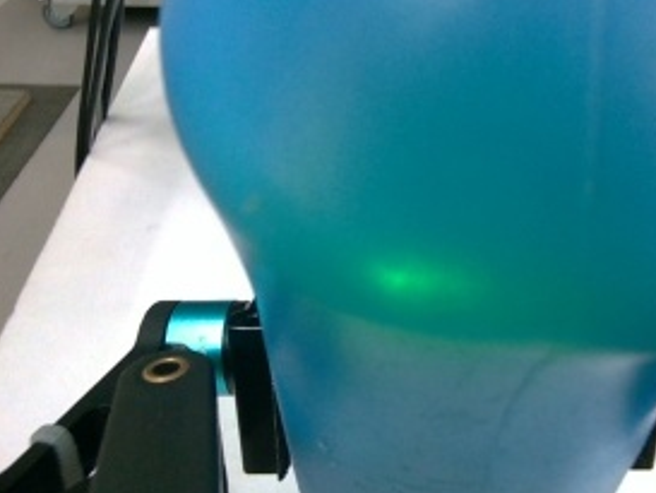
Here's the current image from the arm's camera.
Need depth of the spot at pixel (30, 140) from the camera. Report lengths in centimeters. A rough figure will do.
about 156 centimeters
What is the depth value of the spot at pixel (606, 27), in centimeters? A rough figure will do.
about 4 centimeters
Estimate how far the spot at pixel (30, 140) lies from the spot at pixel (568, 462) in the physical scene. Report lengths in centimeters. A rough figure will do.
about 177 centimeters
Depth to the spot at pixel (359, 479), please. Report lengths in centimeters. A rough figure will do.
about 7 centimeters
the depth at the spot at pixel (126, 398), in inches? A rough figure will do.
about 3 inches
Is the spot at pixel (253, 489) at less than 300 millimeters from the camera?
yep
